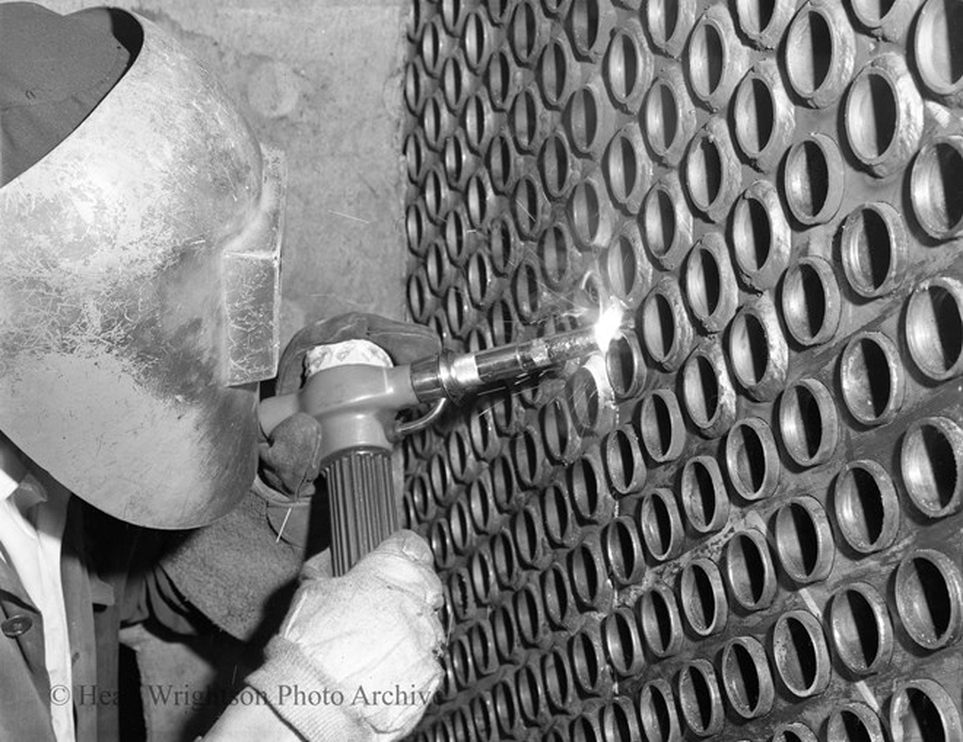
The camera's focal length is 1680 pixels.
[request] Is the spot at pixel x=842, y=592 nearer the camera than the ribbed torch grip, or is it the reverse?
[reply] The spot at pixel x=842, y=592.
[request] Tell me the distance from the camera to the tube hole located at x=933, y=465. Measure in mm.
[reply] Approximately 872 mm.
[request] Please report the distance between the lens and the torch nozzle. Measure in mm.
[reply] Approximately 1164 mm.
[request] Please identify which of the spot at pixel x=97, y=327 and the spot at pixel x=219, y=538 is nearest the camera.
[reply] The spot at pixel x=97, y=327.
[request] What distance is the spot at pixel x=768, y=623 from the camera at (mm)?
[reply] Approximately 967 mm.
